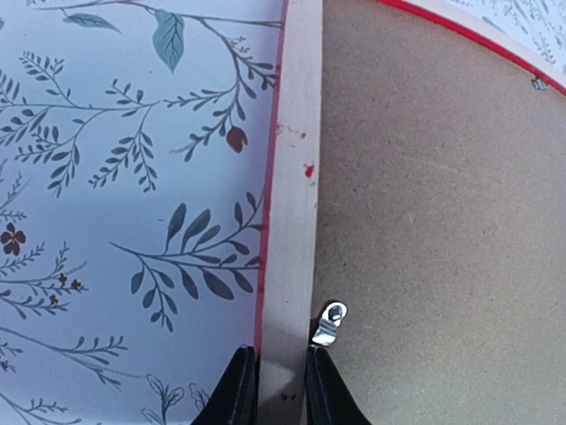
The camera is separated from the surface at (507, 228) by 4.9 inches.
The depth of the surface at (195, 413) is 3.8 inches.
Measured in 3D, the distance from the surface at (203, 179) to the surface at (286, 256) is 1.7 inches.
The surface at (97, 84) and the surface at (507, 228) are 8.2 inches apart.
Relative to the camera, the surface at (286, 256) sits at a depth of 4.0 inches.
